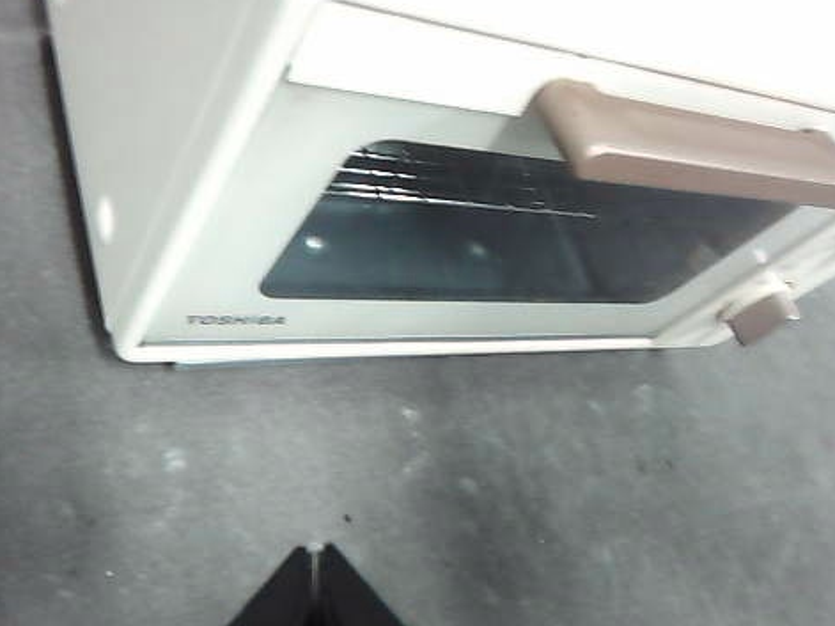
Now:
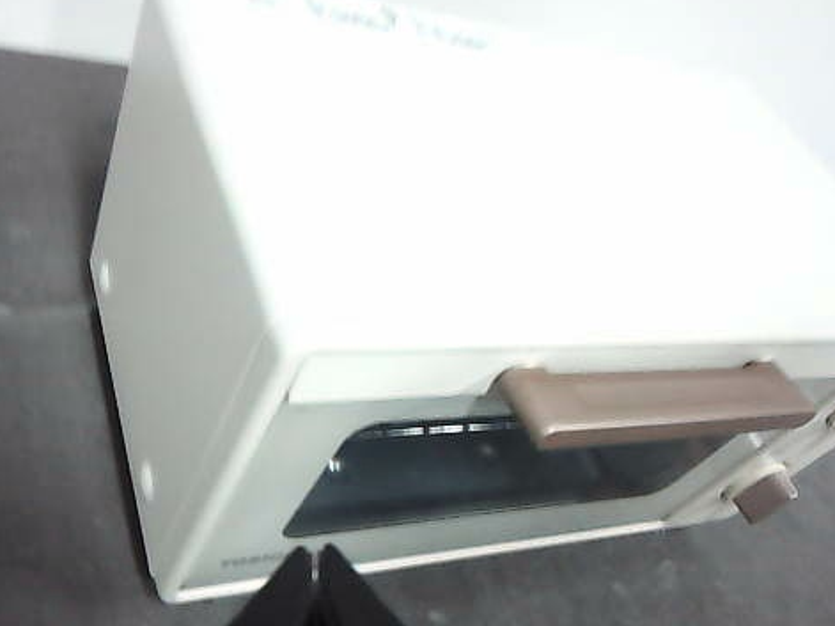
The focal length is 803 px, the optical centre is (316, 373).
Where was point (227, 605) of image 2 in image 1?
[192, 374]
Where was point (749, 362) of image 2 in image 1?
[806, 129]
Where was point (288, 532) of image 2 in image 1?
[266, 288]
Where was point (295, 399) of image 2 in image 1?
[296, 77]
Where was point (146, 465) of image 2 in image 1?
[103, 202]
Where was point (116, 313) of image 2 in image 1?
[73, 29]
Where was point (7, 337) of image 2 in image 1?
out of view
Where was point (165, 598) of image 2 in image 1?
[122, 355]
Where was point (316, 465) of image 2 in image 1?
[309, 190]
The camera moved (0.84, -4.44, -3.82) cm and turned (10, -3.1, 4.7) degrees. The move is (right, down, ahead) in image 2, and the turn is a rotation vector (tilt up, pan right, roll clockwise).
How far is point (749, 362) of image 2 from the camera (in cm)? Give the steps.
In image 1: (806, 129)
Lens distortion: small
Corrected for the turn = (806, 129) rotated by (-10, 3.1, -4.7) degrees = (830, 230)
Parallax in y = 230 - 362 = -132 px
Pixels from centre = 230 - 373 = -143 px
Depth = (focal length * move down - pixels from centre * move ahead) / parallax = (803 * (-4.44) - (-143) * (-3.82)) / (-132) = (-3565.32 - 546.26) / (-132) = -4111.58 / (-132) = 31.1 cm
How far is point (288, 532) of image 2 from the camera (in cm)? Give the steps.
In image 1: (266, 288)
Lens distortion: small
Corrected for the turn = (266, 288) rotated by (-10, 3.1, -4.7) degrees = (309, 431)
Parallax in y = 431 - 532 = -101 px
Pixels from centre = 431 - 373 = 58 px
Depth = (focal length * move down - pixels from centre * move ahead) / parallax = (803 * (-4.44) - 58 * (-3.82)) / (-101) = (-3565.32 - (-221.56)) / (-101) = -3343.76 / (-101) = 33.1 cm
